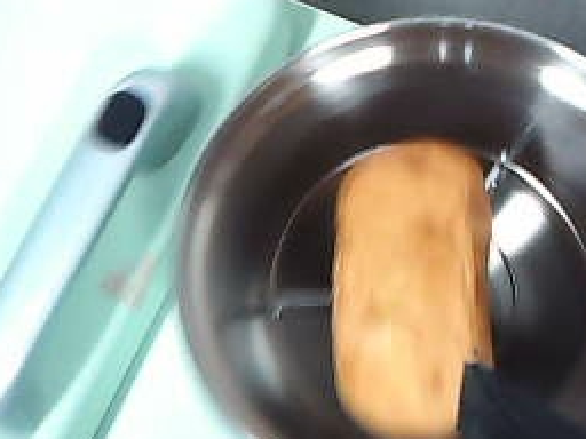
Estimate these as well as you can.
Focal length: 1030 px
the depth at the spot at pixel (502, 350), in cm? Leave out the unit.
34.2

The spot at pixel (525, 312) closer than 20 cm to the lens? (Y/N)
N

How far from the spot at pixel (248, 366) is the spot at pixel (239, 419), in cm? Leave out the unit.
2.3

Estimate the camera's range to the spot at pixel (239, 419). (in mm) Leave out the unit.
305

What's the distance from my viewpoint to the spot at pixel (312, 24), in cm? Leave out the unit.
42.0

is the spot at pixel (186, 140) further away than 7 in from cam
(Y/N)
Y

